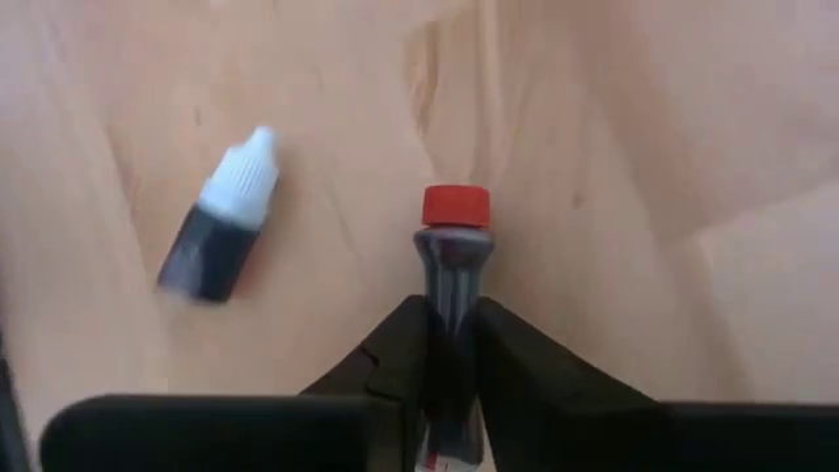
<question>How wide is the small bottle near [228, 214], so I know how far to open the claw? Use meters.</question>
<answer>0.017 meters.</answer>
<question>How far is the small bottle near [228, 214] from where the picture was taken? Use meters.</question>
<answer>0.107 meters.</answer>
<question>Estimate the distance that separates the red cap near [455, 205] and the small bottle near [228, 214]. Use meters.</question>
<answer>0.058 meters.</answer>
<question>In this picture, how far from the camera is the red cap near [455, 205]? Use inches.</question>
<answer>3.7 inches.</answer>
